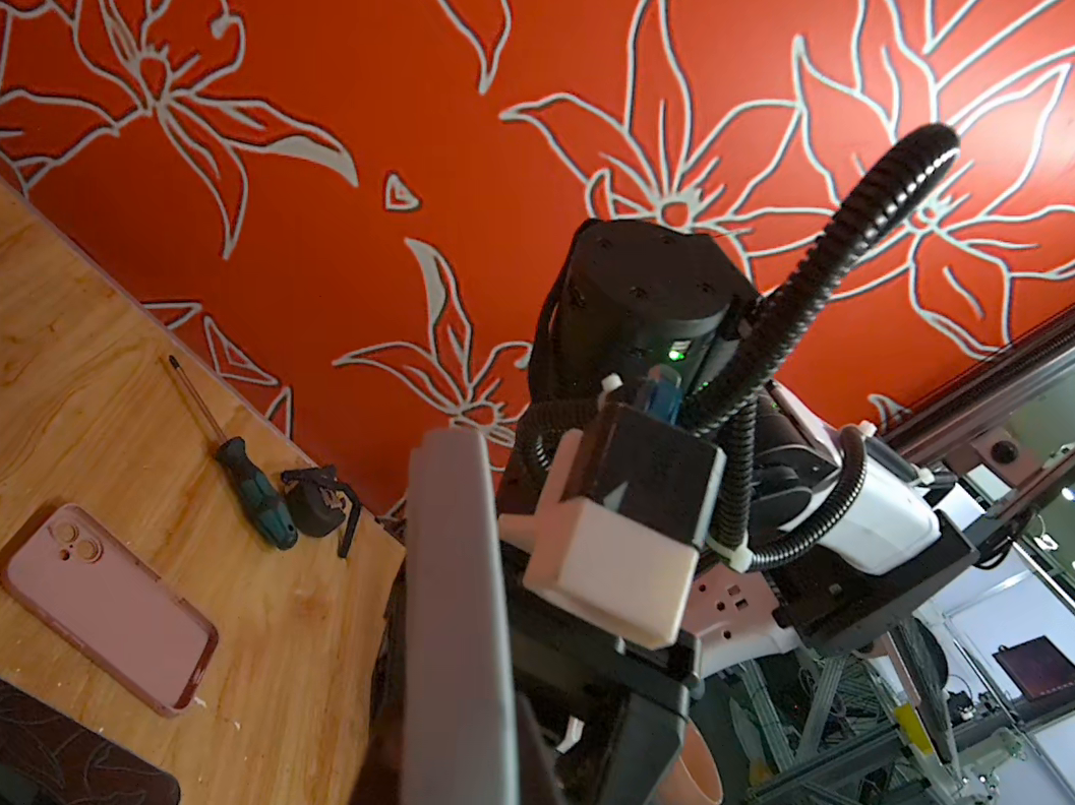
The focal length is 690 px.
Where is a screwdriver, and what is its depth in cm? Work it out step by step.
Position in the image: (251, 482)
Endpoints: (173, 356), (288, 548)
Size in the image = √((288 − 173)² + (548 − 356)²) = 224 px
Real size ≈ 20.5 cm
Depth = focal length × real size ÷ size in the image = 690 × 20.5 ÷ 224 = 63.1 cm
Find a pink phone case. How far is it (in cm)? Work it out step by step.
Position in the image: (74, 575)
Endpoints: (32, 536), (197, 684)
Size in the image = √((197 − 32)² + (684 − 536)²) = 222 px
Real size ≈ 14.9 cm
Depth = focal length × real size ÷ size in the image = 690 × 14.9 ÷ 222 = 46.3 cm
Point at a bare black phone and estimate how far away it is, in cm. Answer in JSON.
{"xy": [13, 783], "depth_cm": 36.5}
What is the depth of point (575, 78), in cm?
65.4
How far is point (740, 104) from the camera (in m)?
0.66
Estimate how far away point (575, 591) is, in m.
0.15
